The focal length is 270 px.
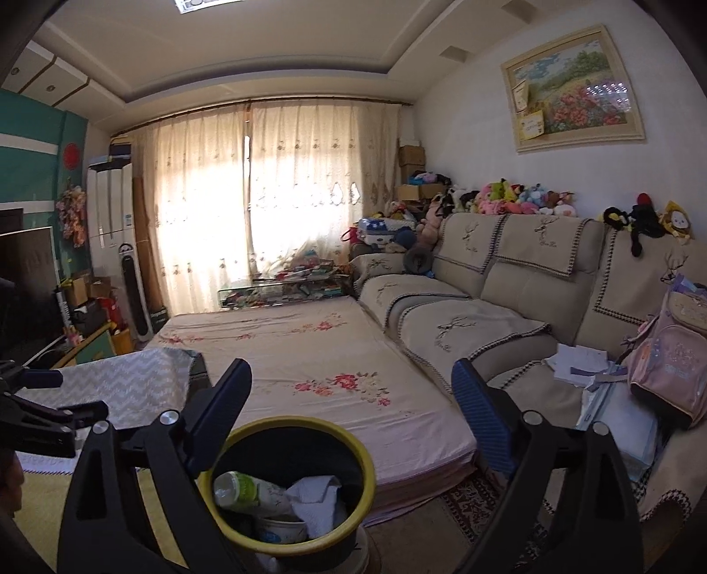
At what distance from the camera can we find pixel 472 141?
74.30 inches

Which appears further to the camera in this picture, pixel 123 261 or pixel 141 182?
pixel 141 182

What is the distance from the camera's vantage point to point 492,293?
1463 millimetres

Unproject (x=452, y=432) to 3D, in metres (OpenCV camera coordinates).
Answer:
(0.375, 0.533, 0.861)

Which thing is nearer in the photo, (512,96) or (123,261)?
(512,96)

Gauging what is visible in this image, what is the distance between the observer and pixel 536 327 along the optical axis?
100.1 cm

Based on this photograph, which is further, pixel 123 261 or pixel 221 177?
pixel 221 177

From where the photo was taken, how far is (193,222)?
2433 millimetres

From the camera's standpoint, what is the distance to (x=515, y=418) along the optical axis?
7.4 cm

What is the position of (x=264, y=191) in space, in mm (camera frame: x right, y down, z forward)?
(-885, -992, 2557)

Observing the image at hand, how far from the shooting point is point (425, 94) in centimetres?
238.7

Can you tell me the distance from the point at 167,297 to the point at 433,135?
3.329m

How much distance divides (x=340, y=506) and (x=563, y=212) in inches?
63.92

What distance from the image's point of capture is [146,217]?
7.362ft

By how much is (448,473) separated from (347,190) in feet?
8.831

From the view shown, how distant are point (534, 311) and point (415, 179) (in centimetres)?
178.1

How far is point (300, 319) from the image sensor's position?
6.937 ft

